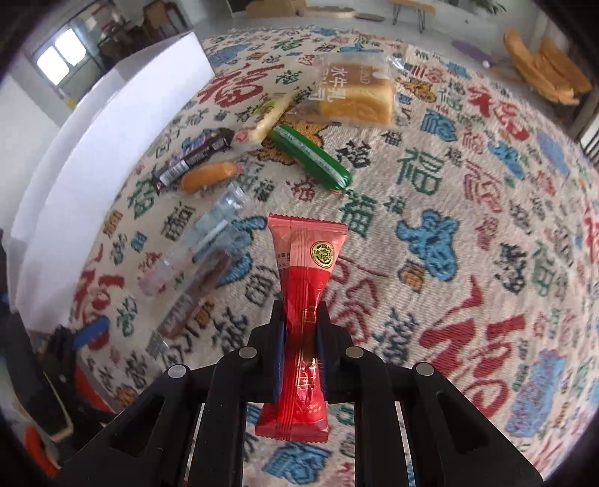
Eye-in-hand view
Q: From the camera, how far is the spot at (195, 209)? Write numbers in words.
A: eight inches
Q: How far is the spot at (291, 69) from where the picture was taken? Write numbers in words.
A: ten inches
Q: Give the depth of the spot at (285, 281) relative to the camera. Write numbers in words.
A: four inches
Q: Out of the spot at (170, 330) and the spot at (282, 410), which one is the farther away?
A: the spot at (170, 330)
Q: Depth estimate for the spot at (298, 423), please. Write numbers in words.
A: three inches
Q: What depth does the camera see the spot at (325, 228) at? Write numbers in words.
A: five inches
